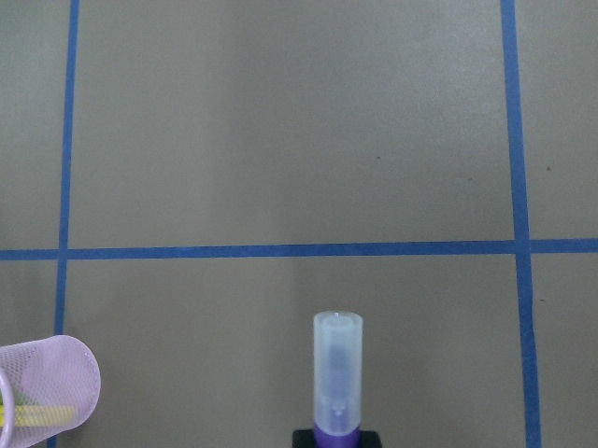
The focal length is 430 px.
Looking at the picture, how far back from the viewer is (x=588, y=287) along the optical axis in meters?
0.303

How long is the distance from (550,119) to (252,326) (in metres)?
0.280

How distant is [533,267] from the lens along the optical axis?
1.025 feet

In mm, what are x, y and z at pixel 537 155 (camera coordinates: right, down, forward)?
(177, -50, 320)

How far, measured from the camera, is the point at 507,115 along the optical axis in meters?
0.328

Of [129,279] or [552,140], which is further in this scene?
[129,279]

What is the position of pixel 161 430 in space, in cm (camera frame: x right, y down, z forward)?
(-11.6, 17.6, 36.3)

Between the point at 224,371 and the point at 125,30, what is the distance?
13.09 inches

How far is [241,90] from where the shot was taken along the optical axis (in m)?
0.381

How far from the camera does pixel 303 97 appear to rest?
367mm

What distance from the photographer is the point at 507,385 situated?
1.009 feet

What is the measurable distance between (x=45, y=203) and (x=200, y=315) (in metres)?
0.194

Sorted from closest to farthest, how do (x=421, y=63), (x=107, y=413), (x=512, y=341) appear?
(x=512, y=341)
(x=421, y=63)
(x=107, y=413)

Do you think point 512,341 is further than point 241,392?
No

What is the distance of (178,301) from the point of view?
372mm

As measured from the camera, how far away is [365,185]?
1.137ft

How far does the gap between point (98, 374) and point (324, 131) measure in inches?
11.44

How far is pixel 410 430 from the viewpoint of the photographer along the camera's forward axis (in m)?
0.319

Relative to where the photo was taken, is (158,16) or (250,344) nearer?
(250,344)

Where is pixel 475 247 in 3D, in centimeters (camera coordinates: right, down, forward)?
(13.2, 1.9, 32.3)

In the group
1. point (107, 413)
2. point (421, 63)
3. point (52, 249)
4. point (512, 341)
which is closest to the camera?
point (512, 341)

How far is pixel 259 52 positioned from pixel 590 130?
0.885 ft

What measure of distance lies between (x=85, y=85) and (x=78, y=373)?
10.57 inches
